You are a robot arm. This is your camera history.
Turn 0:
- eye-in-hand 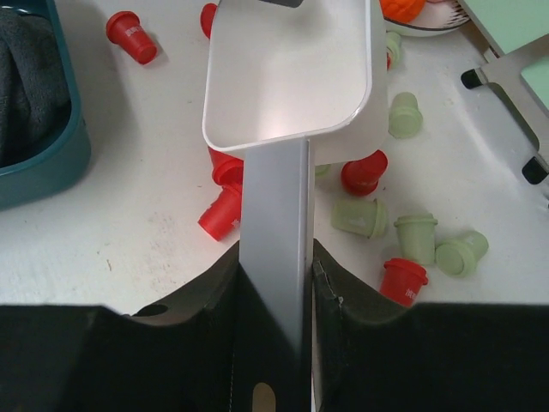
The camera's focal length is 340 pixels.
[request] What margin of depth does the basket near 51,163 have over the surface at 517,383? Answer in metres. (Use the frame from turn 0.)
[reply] 0.199 m
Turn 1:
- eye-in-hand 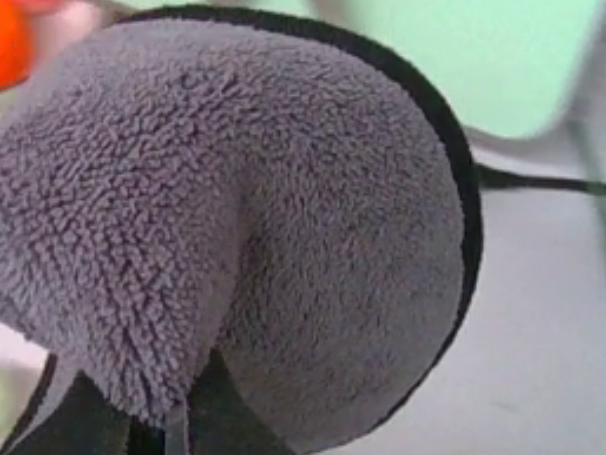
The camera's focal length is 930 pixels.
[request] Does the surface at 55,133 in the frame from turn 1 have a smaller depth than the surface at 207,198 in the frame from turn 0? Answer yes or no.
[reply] yes
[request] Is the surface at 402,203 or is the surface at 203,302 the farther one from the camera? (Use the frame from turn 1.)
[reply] the surface at 402,203
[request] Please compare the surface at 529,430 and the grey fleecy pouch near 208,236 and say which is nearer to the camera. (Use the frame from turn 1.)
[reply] the grey fleecy pouch near 208,236
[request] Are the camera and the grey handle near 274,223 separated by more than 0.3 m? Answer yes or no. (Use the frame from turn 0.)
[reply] no
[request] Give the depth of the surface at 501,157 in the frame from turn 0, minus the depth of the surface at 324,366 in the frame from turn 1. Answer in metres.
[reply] 0.221 m
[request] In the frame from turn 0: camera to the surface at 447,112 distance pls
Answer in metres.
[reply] 0.383 m
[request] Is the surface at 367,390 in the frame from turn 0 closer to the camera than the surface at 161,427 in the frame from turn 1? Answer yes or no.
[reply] yes
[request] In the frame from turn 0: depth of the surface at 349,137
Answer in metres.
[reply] 0.116 m
